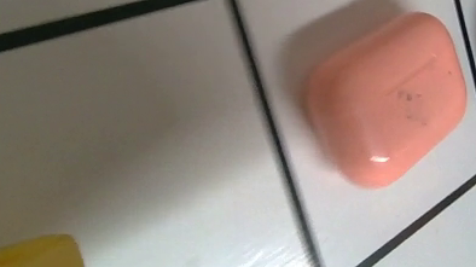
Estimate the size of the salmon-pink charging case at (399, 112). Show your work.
Actual size ≈ 4.2 cm
Opposite edges: (357, 40), (424, 155)
Size in the image = √((424 - 357)² + (155 - 40)²) = 133 px
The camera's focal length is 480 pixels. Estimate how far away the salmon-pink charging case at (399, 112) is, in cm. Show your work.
Depth = focal length · actual size / size in the image = 480 · 4.2 / 133 = 15.2 cm
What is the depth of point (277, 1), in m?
0.14
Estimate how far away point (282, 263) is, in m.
0.14
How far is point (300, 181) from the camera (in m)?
0.15
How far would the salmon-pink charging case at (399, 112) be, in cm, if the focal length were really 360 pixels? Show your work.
Depth = focal length · actual size / size in the image = 360 · 4.2 / 133 = 11.4 cm
